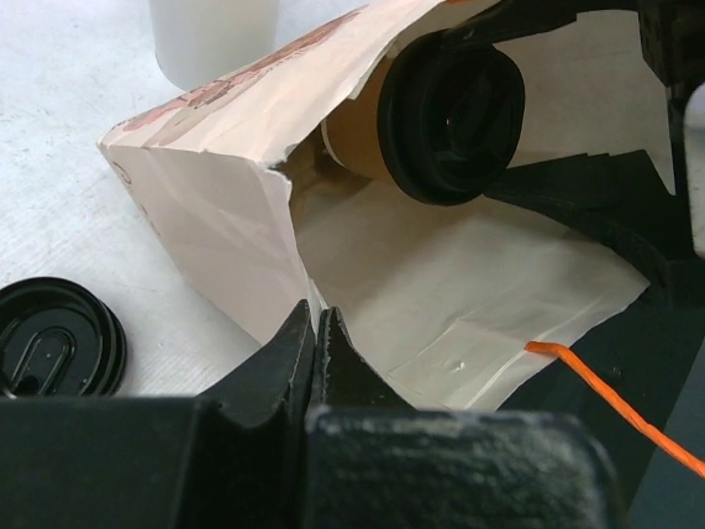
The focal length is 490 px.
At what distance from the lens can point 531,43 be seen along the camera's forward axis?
0.233m

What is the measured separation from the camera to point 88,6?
1.415ft

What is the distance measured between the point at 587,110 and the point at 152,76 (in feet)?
1.173

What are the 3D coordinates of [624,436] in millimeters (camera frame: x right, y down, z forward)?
(220, 140, 399)

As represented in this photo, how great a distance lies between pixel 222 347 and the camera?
1.133 feet

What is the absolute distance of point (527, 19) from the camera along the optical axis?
0.181m

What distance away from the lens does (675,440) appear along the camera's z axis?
415 millimetres

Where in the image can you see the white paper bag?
(216, 179)

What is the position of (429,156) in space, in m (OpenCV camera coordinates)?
(0.037, -0.052, 0.234)

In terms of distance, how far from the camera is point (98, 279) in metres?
0.342

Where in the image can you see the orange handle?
[615,401]

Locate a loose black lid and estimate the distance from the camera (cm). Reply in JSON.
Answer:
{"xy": [36, 341], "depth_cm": 28.7}

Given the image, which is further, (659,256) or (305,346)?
(659,256)

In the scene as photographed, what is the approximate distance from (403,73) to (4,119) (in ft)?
1.095

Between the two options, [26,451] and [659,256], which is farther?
[659,256]

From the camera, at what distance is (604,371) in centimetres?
41.9

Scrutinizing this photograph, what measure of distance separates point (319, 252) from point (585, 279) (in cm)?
17.1

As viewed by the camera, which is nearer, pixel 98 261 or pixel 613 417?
pixel 98 261

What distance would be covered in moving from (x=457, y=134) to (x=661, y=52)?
0.094 m

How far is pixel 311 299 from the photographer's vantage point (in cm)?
14.3
